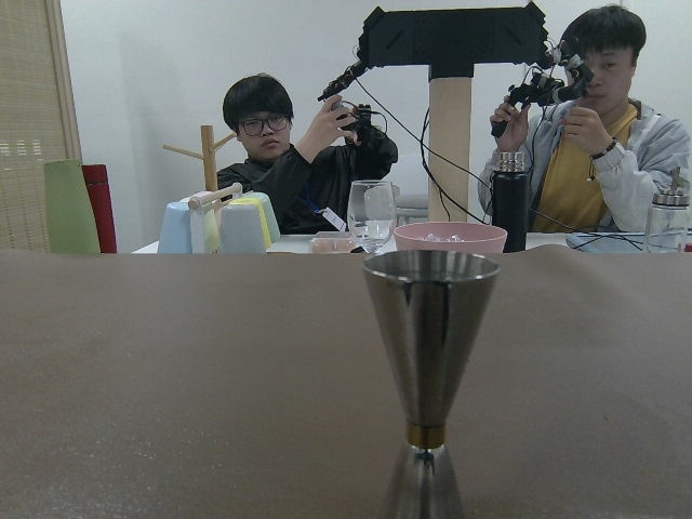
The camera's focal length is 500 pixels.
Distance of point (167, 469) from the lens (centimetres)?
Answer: It's 25.1 cm away.
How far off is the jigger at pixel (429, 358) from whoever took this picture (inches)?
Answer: It's about 6.5 in away.
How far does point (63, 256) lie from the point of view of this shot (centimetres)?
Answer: Depth: 71.4 cm.
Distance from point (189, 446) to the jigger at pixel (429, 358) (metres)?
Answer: Roughly 0.167 m.
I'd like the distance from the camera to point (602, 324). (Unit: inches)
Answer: I'd estimate 16.9 in.
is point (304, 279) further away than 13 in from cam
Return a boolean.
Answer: True
